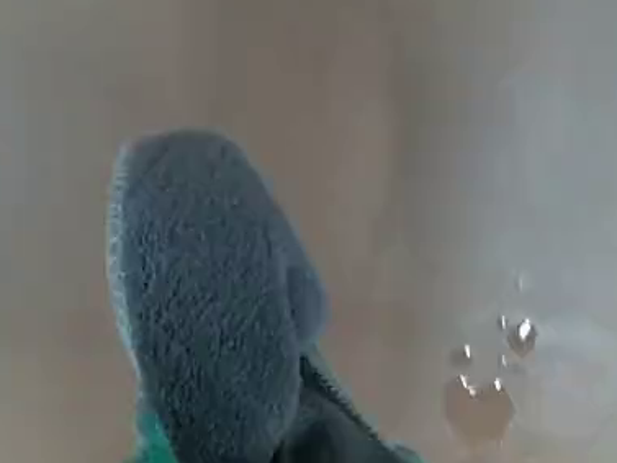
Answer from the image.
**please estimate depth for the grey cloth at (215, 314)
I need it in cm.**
12.6 cm

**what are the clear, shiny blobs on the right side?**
drops of liquid, probably water

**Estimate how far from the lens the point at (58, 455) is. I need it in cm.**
29.4 cm

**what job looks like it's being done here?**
it looks like a wet surface is being wiped.

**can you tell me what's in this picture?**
a fuzzy grey cloth is held over a smooth, shiny surface with some drops of clear liquid on the right, and bits of green and black show at the bottom.

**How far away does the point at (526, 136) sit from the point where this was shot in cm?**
25.7 cm

